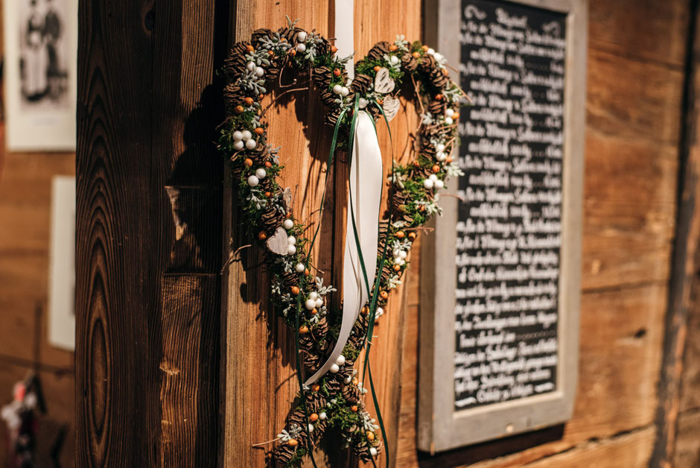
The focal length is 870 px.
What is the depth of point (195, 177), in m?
0.873
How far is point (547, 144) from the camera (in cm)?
107.2
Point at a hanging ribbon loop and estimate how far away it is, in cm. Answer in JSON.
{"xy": [363, 229], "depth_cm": 85.6}
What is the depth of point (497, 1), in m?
1.017
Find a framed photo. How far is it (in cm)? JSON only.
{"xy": [62, 264], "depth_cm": 126.6}
